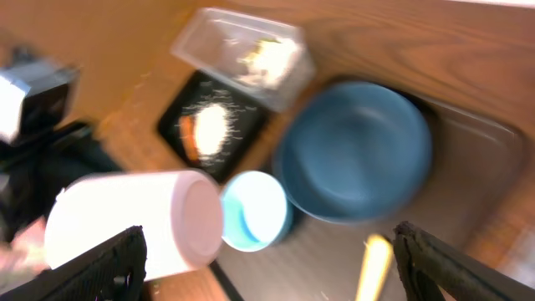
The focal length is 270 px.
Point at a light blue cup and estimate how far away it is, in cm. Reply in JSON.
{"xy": [257, 207], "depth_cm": 45.9}
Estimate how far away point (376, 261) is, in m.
0.335
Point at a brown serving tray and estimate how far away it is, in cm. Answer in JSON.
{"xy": [305, 268], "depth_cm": 38.3}
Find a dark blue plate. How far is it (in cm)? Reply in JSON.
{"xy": [352, 162], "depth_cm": 40.5}
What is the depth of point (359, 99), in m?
0.410
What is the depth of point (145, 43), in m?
0.862
